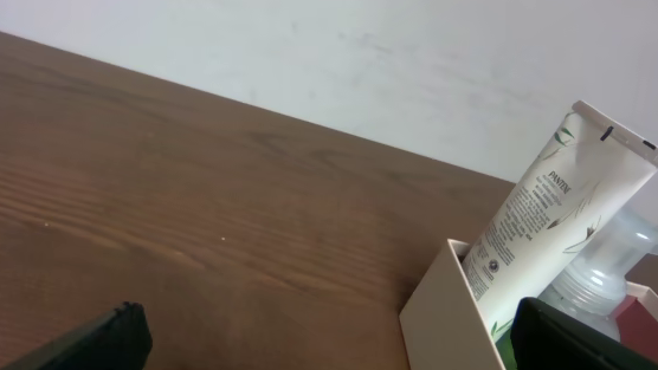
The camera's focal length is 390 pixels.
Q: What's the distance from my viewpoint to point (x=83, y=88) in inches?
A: 19.4
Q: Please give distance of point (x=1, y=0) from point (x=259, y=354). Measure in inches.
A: 24.5
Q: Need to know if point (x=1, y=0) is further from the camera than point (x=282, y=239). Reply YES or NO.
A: YES
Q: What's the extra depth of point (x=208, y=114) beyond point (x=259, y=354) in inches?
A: 10.8
